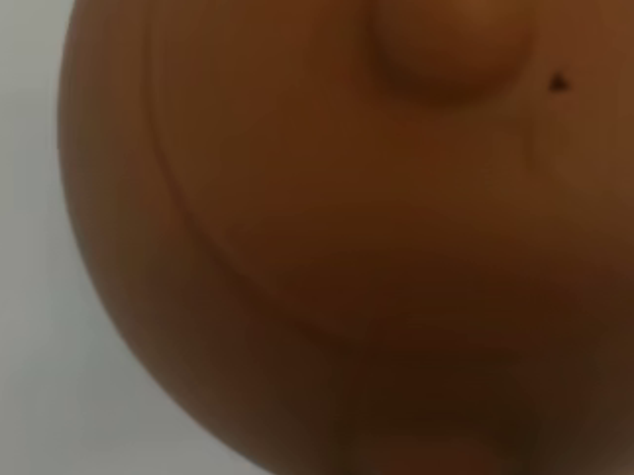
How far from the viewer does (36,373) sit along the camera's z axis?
0.814 ft

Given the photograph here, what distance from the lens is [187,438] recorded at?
242mm

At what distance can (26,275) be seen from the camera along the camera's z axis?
0.817 ft

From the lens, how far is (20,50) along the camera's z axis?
249 mm

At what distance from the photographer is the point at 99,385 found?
0.806 ft
